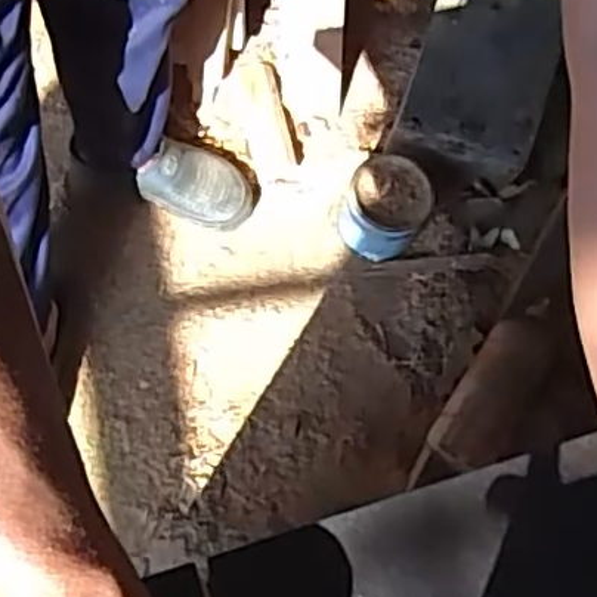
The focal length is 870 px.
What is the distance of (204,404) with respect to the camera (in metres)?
1.185

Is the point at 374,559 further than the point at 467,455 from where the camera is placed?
No

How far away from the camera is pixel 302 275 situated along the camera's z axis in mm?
1267

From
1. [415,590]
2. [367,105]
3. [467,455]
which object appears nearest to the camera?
[415,590]

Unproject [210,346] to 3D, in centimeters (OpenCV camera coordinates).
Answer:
(-12.3, 6.6, 121.4)

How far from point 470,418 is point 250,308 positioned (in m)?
0.343

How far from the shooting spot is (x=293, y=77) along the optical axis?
1314 mm

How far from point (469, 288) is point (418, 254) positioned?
8.6 centimetres

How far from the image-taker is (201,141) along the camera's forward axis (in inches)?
51.41

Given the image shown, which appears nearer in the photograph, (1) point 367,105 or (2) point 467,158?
(2) point 467,158

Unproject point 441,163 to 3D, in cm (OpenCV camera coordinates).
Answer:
(20.1, -19.2, 123.5)

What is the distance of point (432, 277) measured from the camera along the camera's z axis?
1.260 meters

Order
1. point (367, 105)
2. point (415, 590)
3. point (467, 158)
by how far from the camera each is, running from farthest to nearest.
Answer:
point (367, 105), point (467, 158), point (415, 590)

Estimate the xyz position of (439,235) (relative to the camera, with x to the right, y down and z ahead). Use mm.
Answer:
(204, -92, 1272)

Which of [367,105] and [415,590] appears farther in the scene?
[367,105]

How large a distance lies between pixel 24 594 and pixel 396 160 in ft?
3.315

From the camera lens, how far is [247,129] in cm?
131.8

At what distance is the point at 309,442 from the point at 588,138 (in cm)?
94.9

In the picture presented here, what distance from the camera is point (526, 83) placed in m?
1.185

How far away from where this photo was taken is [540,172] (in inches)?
52.18

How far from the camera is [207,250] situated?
1258 mm

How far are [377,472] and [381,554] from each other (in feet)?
2.851

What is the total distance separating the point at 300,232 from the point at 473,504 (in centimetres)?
98.4
